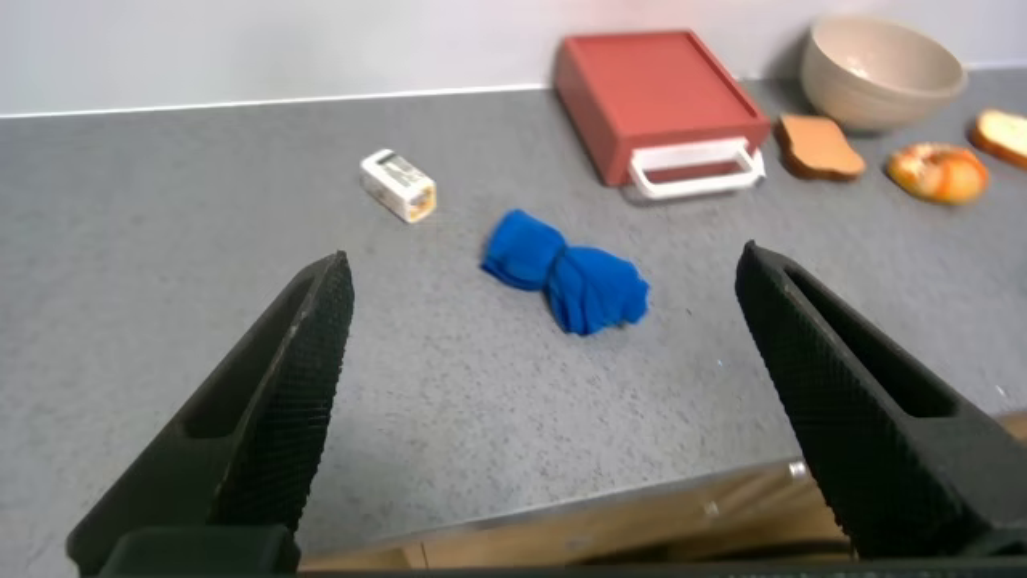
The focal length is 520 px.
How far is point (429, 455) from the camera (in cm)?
42.8
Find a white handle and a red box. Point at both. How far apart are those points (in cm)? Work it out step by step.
White handle: at (711, 151), depth ≈ 61.3 cm
Red box: at (650, 95), depth ≈ 63.5 cm
Difference in the image plane ≈ 10.0 cm
Depth difference = 63.5 − 61.3 = 2.2 cm
Straight-line distance = √(difference in the image plane² + depth difference²) = √(10.0² + 2.2²) = 10.2 cm
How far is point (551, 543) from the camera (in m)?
0.413
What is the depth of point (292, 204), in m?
0.580
